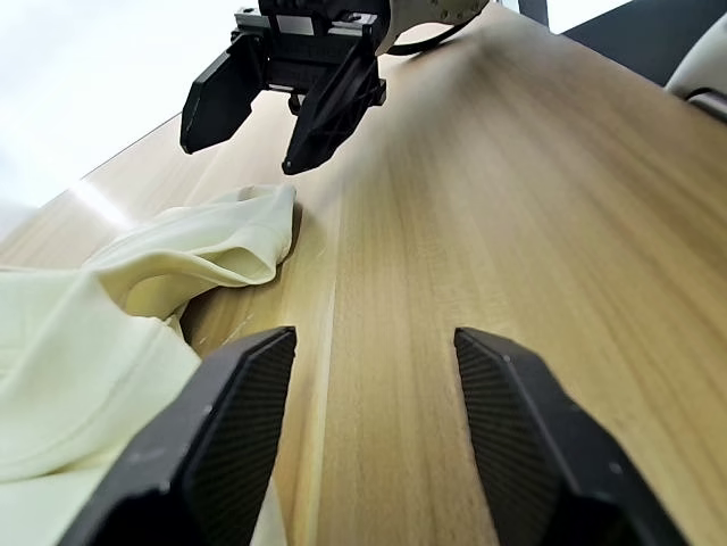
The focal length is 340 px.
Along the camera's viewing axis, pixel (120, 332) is 6 inches out.
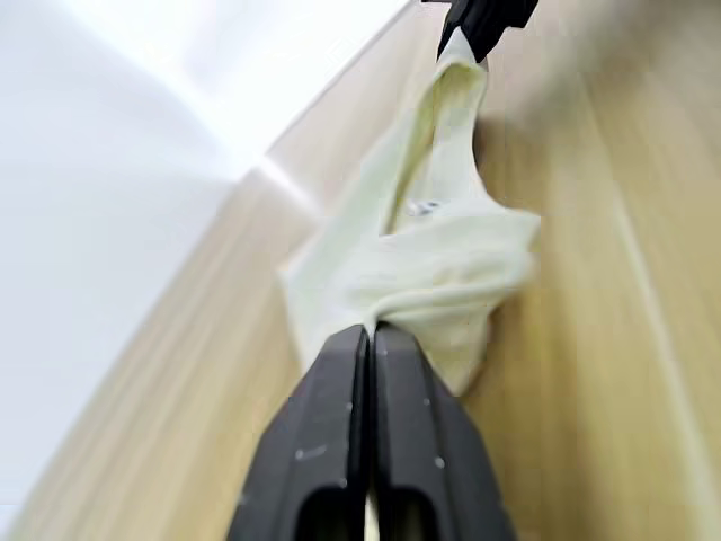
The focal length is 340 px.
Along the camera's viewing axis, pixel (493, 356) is 6 inches out.
